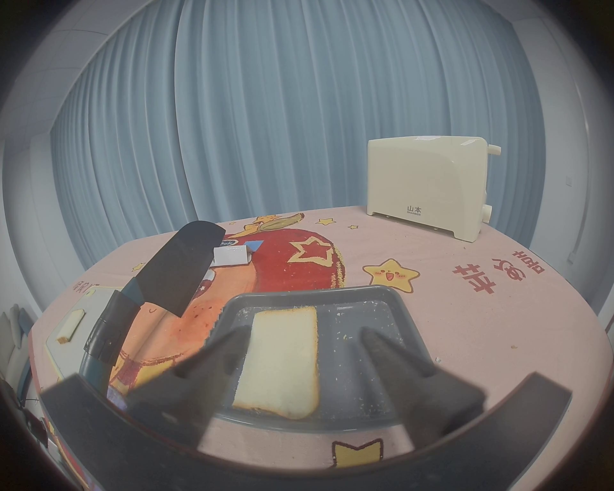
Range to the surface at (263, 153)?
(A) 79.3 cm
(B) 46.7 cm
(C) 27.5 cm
(A)
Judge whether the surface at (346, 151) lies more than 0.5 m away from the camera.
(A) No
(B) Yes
(B)
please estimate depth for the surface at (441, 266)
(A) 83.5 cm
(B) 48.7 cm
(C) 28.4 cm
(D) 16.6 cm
(D)
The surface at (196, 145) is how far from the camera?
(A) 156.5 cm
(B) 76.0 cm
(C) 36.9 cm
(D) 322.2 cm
(B)
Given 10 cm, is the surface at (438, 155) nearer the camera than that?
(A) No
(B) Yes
(A)
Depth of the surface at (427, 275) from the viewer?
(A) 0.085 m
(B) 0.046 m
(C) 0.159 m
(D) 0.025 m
(C)
